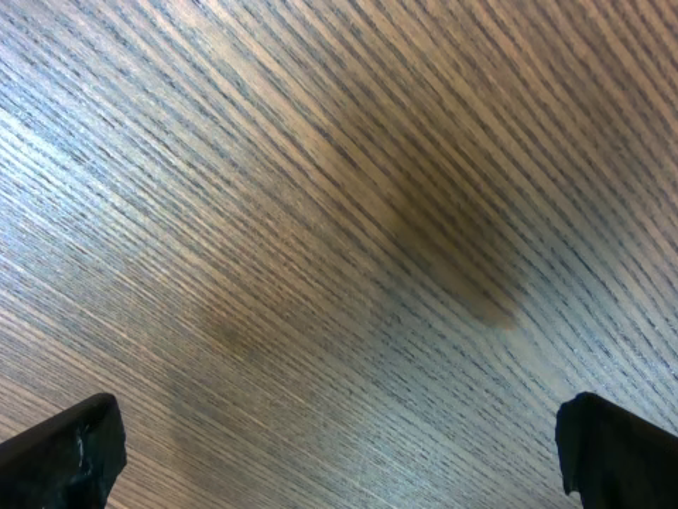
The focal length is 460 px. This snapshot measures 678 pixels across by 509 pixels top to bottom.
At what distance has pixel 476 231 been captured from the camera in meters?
0.100

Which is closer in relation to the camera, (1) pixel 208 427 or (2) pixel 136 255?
(2) pixel 136 255

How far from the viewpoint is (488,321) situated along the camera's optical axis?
0.360 feet

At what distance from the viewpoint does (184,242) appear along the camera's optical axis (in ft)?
0.346

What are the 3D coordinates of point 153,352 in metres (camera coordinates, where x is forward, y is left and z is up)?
(0.119, 0.048, -0.025)

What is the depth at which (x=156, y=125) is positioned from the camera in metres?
0.095

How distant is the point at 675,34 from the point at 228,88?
8.5 centimetres

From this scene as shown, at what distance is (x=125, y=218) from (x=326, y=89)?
0.054m

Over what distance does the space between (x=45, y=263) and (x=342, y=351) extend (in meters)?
0.074

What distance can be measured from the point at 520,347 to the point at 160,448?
0.344 ft

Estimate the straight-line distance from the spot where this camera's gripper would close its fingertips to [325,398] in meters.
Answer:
0.028

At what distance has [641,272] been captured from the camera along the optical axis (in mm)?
102

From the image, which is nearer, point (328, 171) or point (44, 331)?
point (328, 171)

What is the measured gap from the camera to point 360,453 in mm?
130

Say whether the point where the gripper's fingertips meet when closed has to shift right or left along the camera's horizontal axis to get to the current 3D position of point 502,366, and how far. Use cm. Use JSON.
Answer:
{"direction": "right", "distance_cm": 4.0}

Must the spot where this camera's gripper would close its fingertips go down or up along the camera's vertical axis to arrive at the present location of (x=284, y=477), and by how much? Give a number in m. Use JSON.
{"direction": "down", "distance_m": 0.032}

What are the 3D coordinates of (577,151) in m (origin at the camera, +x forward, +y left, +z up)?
(0.092, -0.049, 0.021)

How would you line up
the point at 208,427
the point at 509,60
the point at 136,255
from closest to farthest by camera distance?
the point at 509,60 < the point at 136,255 < the point at 208,427

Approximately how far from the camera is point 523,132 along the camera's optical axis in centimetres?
9.1

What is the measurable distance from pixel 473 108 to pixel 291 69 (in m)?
0.036

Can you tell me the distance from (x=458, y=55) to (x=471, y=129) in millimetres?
14

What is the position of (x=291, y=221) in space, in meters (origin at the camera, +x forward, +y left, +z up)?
(0.102, 0.010, 0.007)

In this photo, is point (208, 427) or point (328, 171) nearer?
point (328, 171)

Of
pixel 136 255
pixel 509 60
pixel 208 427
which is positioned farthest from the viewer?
pixel 208 427

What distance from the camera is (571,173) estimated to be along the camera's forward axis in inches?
3.69

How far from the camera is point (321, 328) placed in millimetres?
113

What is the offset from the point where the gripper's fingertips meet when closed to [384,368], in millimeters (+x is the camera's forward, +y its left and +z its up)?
(22, -11, 5)
